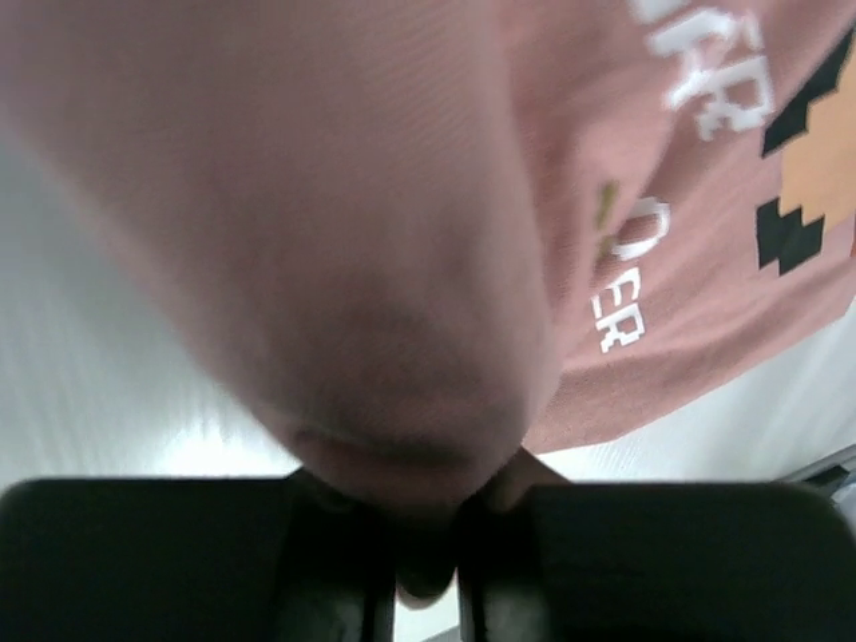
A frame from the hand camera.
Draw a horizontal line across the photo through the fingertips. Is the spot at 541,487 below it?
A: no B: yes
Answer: B
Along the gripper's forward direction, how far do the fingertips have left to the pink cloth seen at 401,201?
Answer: 0.5 in
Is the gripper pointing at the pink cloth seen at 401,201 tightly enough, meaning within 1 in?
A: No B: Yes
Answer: A
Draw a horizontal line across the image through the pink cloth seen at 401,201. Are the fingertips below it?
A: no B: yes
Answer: B
